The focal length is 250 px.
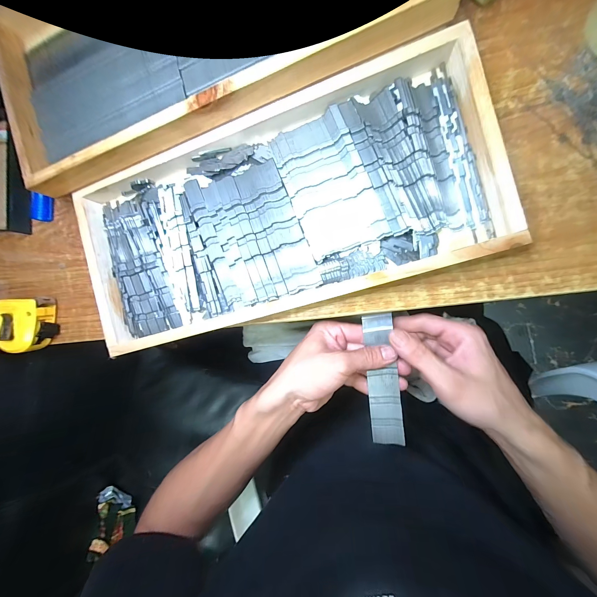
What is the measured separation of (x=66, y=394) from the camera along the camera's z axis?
0.67m

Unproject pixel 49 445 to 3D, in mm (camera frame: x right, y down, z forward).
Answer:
(-665, 392, 675)

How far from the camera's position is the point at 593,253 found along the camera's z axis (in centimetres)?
22.7

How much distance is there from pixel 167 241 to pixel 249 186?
114 millimetres

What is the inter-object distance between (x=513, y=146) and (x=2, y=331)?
60.2 centimetres

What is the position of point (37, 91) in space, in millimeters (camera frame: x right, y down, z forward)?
(-297, -235, 288)

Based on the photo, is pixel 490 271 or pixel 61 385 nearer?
pixel 490 271

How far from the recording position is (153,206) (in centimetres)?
29.2

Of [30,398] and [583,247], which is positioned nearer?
[583,247]

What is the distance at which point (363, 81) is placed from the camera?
0.24 metres

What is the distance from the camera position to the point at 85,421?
759 millimetres

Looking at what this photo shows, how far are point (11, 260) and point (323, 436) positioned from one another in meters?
0.50

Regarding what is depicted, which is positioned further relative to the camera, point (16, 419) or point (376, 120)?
point (16, 419)

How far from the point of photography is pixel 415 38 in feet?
0.71

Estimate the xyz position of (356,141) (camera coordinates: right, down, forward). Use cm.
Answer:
(5.6, -15.1, 24.3)

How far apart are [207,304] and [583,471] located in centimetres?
36.5

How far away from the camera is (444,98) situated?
234mm

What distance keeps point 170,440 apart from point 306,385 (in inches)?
25.37

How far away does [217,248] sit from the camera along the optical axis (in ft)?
0.90

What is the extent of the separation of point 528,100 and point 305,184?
215mm

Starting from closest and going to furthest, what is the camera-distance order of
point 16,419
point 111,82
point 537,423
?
point 537,423 → point 111,82 → point 16,419

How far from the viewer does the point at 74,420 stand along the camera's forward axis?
719 mm

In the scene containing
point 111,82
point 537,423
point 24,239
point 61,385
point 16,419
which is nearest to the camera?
point 537,423
